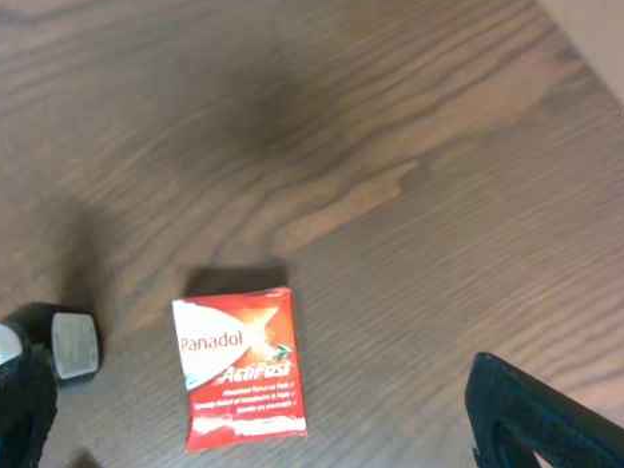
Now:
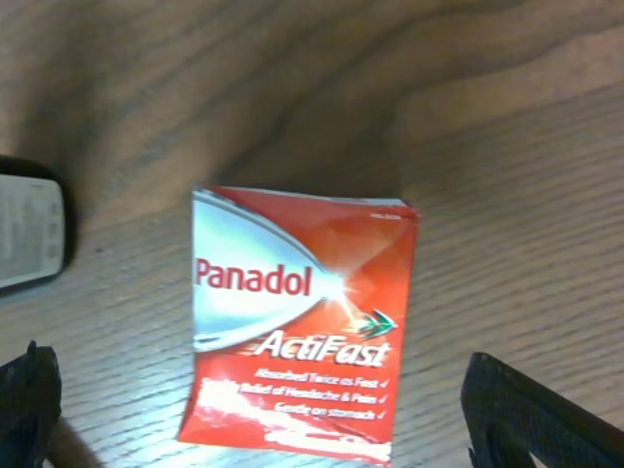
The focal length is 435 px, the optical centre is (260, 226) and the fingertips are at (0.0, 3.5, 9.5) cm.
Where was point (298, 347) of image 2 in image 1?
[242, 373]
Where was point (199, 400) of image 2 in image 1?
[194, 418]
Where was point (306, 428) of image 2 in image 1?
[256, 420]
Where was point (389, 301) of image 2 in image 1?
[284, 338]
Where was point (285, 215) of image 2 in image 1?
[222, 305]
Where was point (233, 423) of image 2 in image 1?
[215, 427]
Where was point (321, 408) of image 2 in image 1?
[261, 405]
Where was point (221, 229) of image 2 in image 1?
[190, 319]
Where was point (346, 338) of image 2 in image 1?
[267, 363]
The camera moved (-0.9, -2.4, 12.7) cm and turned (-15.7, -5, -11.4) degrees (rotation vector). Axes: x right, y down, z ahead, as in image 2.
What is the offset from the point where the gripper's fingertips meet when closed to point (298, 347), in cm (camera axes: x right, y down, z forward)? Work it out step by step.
In image 1: (242, 373)
Lens distortion: small
Corrected for the turn = (242, 373) rotated by (15.7, 5, 11.4) degrees = (264, 247)
Disparity in y = 247 - 347 = -100 px
Pixels from centre = 247 - 226 = 21 px
Depth = (focal length * move down - pixels from centre * move ahead) / disparity = (435 * (-2.4) - 21 * 12.7) / (-100) = (-1044 - 266.7) / (-100) = -1310.7 / (-100) = 13.1 cm
Right of the camera = (x - centre x) * depth / focal length = (298 - 260) * 13.1 / 435 = 1.1 cm
Down from the camera = (y - centre y) * depth / focal length = (347 - 226) * 13.1 / 435 = 3.6 cm
Offset = (right, down, depth) - fingertips = (1.1, 3.6, 13.1) - (0.0, 3.5, 9.5) = (1.1, 0.1, 3.6) cm
Between the fingers? no
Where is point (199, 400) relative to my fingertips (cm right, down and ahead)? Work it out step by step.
In image 1: (194, 418)
Lens distortion: small
Corrected for the turn = (194, 418) rotated by (15.7, 5, 11.4) degrees = (214, 276)
Disparity in y = 276 - 400 = -124 px
Pixels from centre = 276 - 226 = 50 px
Depth = (focal length * move down - pixels from centre * move ahead) / disparity = (435 * (-2.4) - 50 * 12.7) / (-124) = (-1044 - 635) / (-124) = -1679 / (-124) = 13.5 cm
Right of the camera = (x - centre x) * depth / focal length = (199 - 260) * 13.5 / 435 = -1.9 cm
Down from the camera = (y - centre y) * depth / focal length = (400 - 226) * 13.5 / 435 = 5.4 cm
Offset = (right, down, depth) - fingertips = (-1.9, 5.4, 13.5) - (0.0, 3.5, 9.5) = (-1.9, 1.9, 4.0) cm
Between the fingers? no
